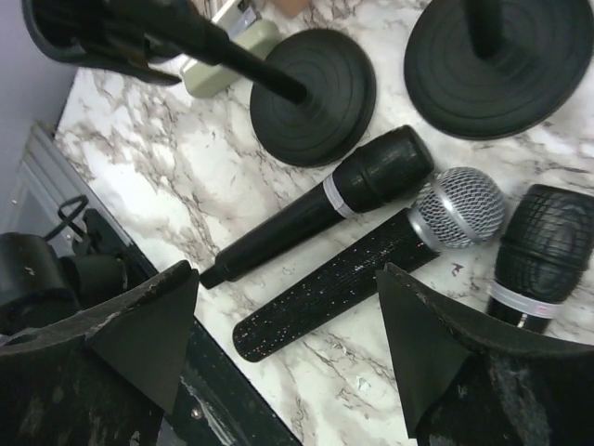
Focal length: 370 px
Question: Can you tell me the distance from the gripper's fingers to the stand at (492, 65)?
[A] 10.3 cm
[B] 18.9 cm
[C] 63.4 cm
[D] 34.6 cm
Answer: B

